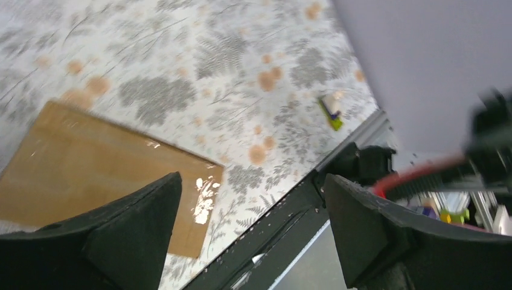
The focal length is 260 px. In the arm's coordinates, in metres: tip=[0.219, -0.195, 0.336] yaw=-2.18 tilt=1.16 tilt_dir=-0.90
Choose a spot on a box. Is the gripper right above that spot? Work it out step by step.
Box: pixel (84, 161)
Where the gripper would land: (144, 193)
Gap right in the picture: about -0.085 m
Gap up in the picture: about 0.025 m
Picture right, in the arm's axes = (cos(yaw), sin(yaw)) = (cos(-2.18), sin(-2.18)) = (-0.572, -0.820)
Picture up, in the arm's axes = (-sin(yaw), cos(yaw)) = (0.820, -0.572)
Move = gap right * picture right + gap up * picture up = -0.085 * (-0.572, -0.820) + 0.025 * (0.820, -0.572) = (0.069, 0.055) m
New position = tip + move = (0.219, -0.195) + (0.069, 0.055) = (0.288, -0.140) m
Distance to move = sqrt(0.069^2 + 0.055^2) = 0.088 m
Lined up (within 0.02 m)? 0.088 >= 0.02, so no
